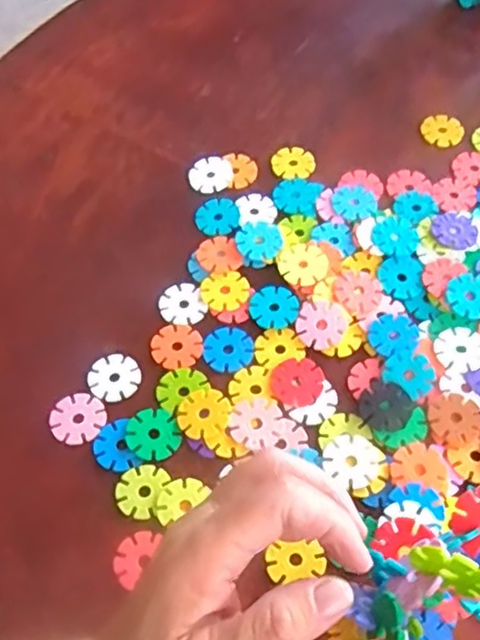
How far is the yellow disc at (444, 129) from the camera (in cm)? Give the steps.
Edge pixels: (419, 131), (464, 131)
Physical size ≈ 3.5 cm
Size in the image = 464 - 419 = 45 px
Focal length ≈ 640 px
Depth = focal length · physical size / size in the image = 640 · 3.5 / 45 = 49.8 cm
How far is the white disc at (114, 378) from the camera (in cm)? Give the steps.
Edge pixels: (86, 378), (142, 378)
Physical size ≈ 3.4 cm
Size in the image = 142 - 86 = 56 px
Depth = focal length · physical size / size in the image = 640 · 3.4 / 56 = 38.9 cm
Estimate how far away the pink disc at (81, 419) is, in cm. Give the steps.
Edge pixels: (48, 419), (107, 419)
Physical size ≈ 3.5 cm
Size in the image = 107 - 48 = 59 px
Depth = focal length · physical size / size in the image = 640 · 3.5 / 59 = 38.0 cm
